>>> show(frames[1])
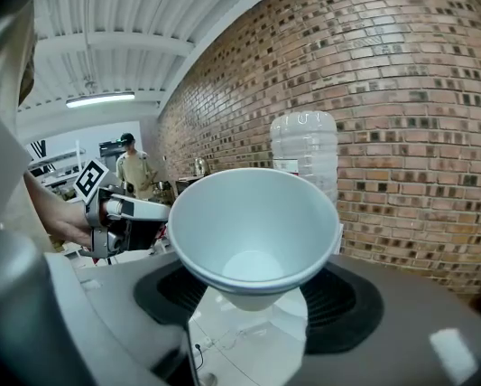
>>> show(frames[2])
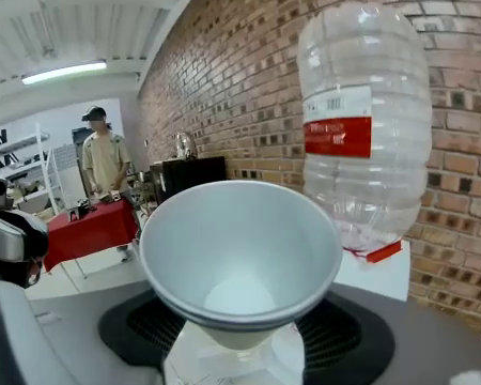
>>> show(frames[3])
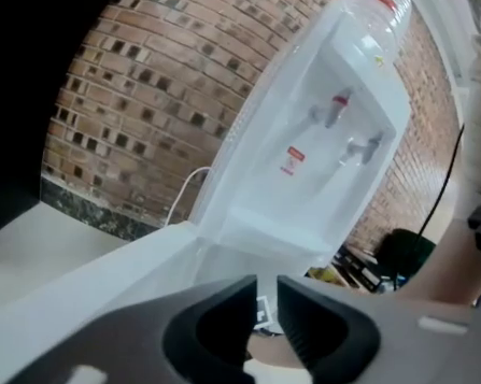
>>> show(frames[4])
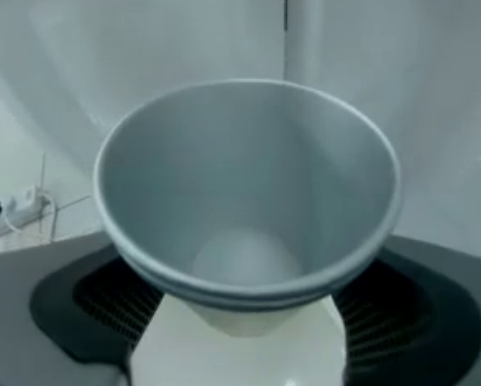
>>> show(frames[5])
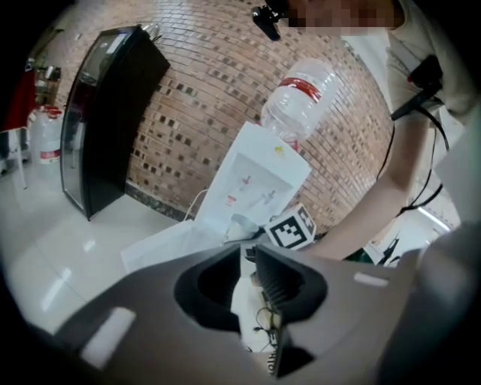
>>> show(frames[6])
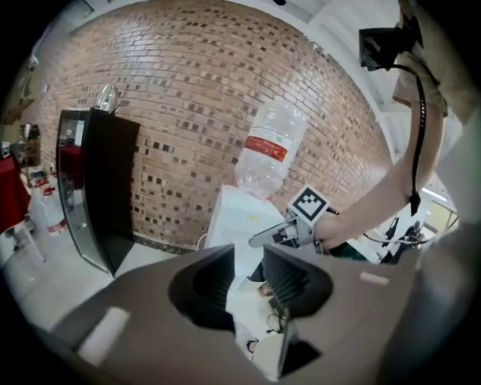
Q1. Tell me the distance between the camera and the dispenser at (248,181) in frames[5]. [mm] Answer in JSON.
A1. {"value_mm": 387}

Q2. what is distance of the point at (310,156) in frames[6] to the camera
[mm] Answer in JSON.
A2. {"value_mm": 879}

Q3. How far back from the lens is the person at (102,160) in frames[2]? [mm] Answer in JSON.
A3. {"value_mm": 1406}

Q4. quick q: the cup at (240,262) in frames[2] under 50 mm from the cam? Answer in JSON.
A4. {"value": false}

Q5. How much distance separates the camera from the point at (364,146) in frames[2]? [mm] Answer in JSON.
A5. {"value_mm": 186}

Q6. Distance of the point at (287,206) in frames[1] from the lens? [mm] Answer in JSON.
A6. {"value_mm": 90}

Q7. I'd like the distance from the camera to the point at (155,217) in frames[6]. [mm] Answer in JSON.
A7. {"value_mm": 776}

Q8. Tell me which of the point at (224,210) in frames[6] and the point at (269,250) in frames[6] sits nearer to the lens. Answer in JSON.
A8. {"value": "point at (269,250) in frames[6]"}

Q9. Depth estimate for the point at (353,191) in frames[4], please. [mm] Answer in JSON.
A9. {"value_mm": 83}

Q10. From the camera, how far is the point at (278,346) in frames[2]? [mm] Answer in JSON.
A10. {"value_mm": 430}

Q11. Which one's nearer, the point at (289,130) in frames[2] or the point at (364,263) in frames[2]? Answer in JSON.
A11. {"value": "point at (364,263) in frames[2]"}

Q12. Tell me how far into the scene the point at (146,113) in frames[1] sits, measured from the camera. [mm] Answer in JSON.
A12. {"value_mm": 2631}

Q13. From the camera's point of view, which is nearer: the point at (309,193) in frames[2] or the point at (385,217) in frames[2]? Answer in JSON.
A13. {"value": "point at (385,217) in frames[2]"}

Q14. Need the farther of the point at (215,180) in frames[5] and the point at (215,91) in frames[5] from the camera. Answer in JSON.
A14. {"value": "point at (215,91) in frames[5]"}

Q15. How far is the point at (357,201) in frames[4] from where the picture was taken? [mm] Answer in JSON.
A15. {"value_mm": 81}

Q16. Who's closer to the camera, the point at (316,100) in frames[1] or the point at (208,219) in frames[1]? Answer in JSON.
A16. {"value": "point at (208,219) in frames[1]"}

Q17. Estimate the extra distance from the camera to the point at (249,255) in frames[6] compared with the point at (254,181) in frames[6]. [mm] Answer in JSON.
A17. {"value_mm": 80}

